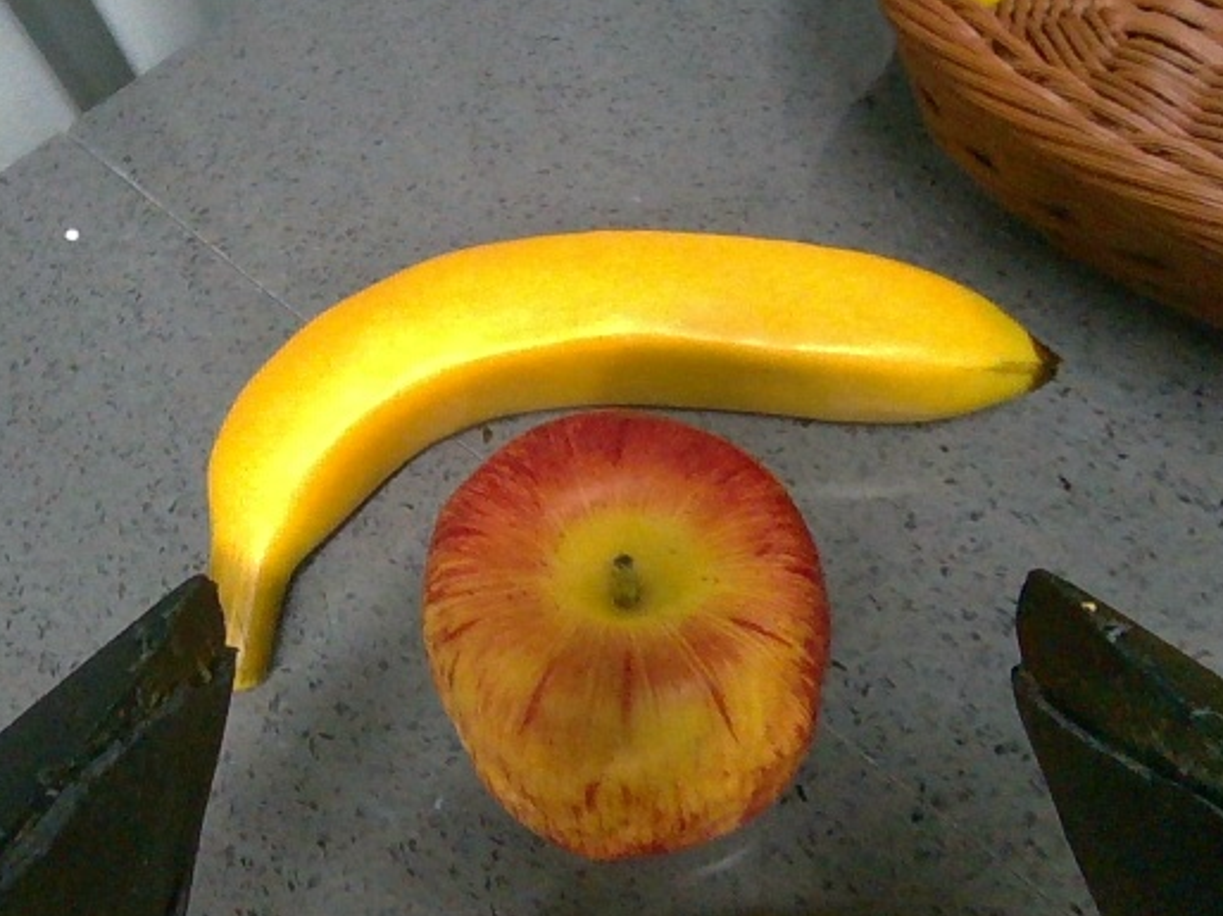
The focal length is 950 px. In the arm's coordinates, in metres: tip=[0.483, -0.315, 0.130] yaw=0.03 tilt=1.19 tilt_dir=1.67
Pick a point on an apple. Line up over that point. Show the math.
Apple: pixel (624, 624)
Spot straight below the gripper: (621, 706)
Offset right in the image ≈ 0.001 m
Offset up in the image ≈ 0.013 m
Image right, in the arm's axes = (cos(yaw), sin(yaw)) = (cos(0.03), sin(0.03)) = (1.000, 0.030)
Image up, in the arm's axes = (-sin(yaw), cos(yaw)) = (-0.030, 1.000)
Move = offset right × image right + offset up × image up = 0.001 × (1.000, 0.030) + 0.013 × (-0.030, 1.000) = (0.001, 0.013) m
Goal = tip + move = (0.483, -0.315) + (0.001, 0.013) = (0.484, -0.302) m
Length of the move = √(0.001² + 0.013²) = 0.013 m
Lined up before moving (within 0.02 m)? 0.013 < 0.02, so yes
